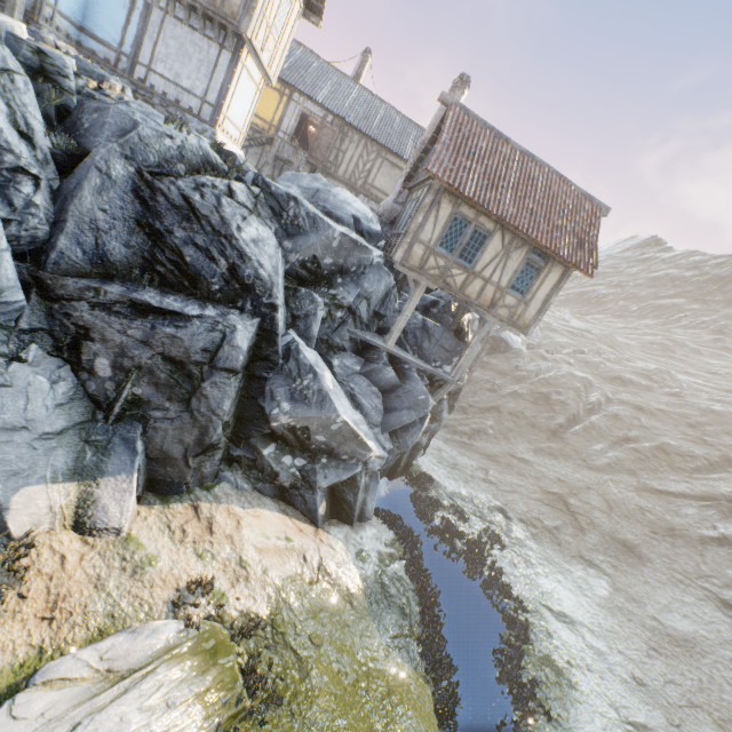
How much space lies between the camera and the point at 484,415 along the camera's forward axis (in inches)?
1240

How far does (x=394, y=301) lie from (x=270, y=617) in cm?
1240

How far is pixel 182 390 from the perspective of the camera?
855 centimetres

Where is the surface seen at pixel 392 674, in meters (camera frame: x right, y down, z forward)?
(0.68, 7.77, 9.23)

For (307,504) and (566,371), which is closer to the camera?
(307,504)

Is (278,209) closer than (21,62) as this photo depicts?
No

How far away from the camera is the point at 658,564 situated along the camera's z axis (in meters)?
20.0

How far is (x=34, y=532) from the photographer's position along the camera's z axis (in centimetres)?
656

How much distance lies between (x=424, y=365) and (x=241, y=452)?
25.9ft

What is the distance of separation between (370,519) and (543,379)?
93.7 feet

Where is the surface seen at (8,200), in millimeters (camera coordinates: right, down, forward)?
(-6123, -2831, 6270)

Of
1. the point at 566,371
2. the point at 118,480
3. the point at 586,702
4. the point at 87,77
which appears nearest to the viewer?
the point at 118,480

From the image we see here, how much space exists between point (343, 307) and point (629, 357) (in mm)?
55145

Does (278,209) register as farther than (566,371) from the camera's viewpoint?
No

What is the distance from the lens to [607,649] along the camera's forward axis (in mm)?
14500

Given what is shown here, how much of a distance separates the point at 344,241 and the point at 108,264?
22.6 ft

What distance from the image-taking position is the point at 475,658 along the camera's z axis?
11.8 meters

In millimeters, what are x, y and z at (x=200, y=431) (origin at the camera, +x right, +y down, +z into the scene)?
(-4039, 1607, 8945)

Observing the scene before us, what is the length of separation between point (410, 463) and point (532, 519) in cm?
797

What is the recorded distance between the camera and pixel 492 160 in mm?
13578

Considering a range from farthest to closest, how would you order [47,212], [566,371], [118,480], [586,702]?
1. [566,371]
2. [586,702]
3. [118,480]
4. [47,212]

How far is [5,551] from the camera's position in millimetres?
6062

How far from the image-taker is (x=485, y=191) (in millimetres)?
12859
